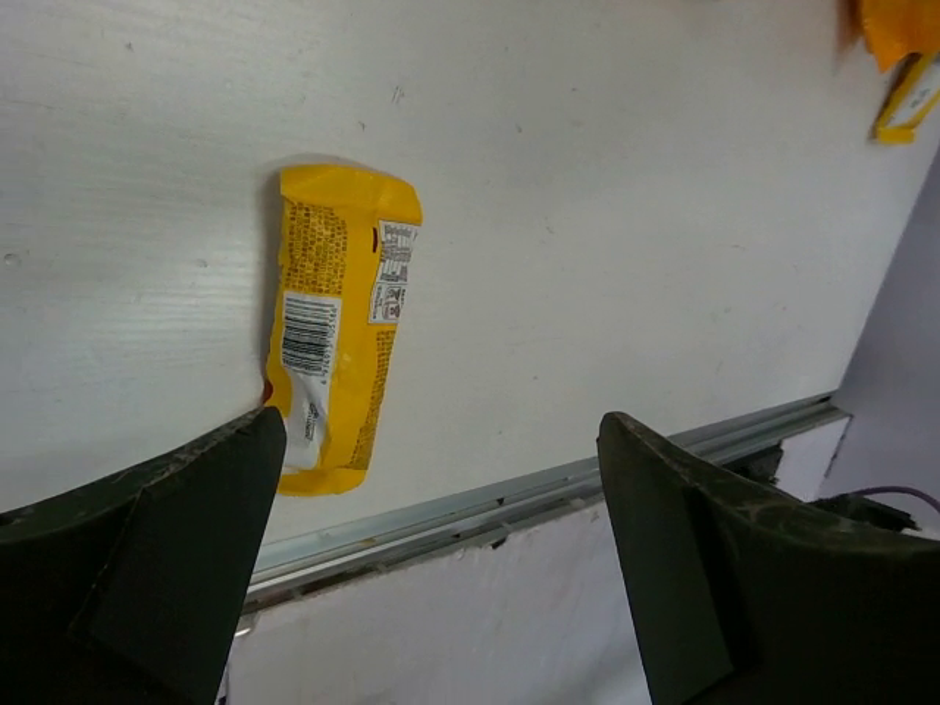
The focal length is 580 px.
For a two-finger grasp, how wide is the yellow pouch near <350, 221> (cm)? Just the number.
4.9
